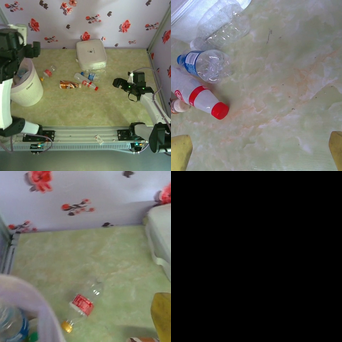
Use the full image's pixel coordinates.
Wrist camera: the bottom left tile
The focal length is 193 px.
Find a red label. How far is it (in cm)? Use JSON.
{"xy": [83, 303], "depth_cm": 50.4}
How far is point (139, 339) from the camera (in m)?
0.433
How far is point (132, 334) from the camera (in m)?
0.492
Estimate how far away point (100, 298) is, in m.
0.563
